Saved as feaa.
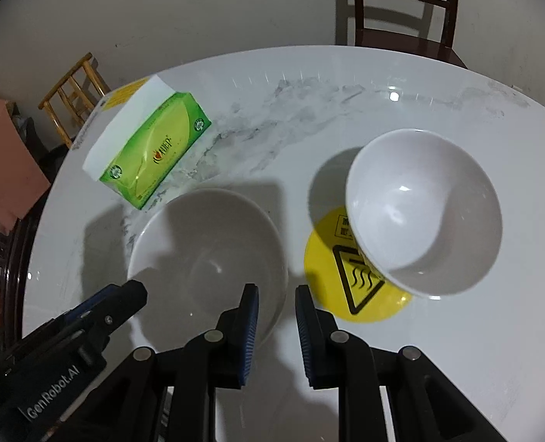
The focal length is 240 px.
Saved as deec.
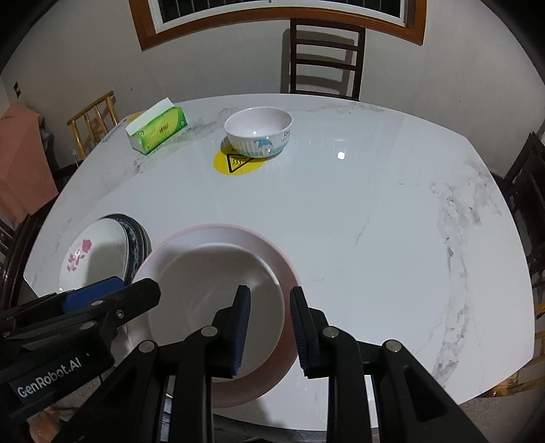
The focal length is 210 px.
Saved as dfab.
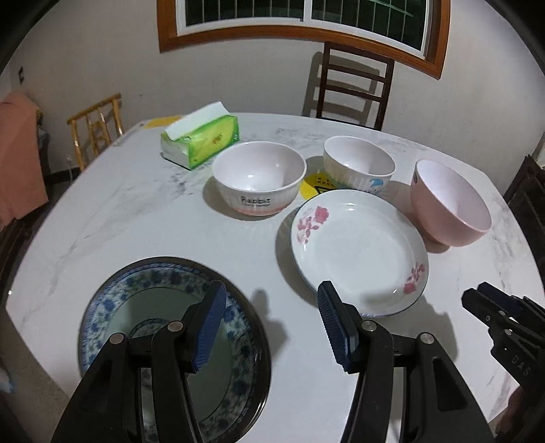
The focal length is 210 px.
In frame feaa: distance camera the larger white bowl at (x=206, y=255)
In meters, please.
0.182 m
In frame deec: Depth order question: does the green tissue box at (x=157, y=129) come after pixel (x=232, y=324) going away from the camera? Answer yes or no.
Yes
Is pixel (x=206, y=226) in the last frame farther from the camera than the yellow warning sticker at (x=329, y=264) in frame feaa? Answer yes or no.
Yes
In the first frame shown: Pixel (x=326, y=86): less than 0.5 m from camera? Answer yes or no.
Yes
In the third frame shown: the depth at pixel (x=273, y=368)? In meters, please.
0.158 m
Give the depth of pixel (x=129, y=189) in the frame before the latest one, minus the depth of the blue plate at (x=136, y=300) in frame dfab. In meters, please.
0.166 m
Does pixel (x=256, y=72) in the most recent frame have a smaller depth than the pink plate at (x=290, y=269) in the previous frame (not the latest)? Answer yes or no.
No
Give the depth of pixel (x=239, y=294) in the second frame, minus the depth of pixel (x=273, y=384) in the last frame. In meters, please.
-0.040 m
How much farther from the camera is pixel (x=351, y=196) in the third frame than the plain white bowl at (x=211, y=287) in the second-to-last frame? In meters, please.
0.087 m
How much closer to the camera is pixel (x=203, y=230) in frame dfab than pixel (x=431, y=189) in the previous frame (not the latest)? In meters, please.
0.039 m
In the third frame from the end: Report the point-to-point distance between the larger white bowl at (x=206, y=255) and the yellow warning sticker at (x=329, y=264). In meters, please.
0.097 m
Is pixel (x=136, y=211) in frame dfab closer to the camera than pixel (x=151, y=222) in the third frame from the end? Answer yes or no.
No
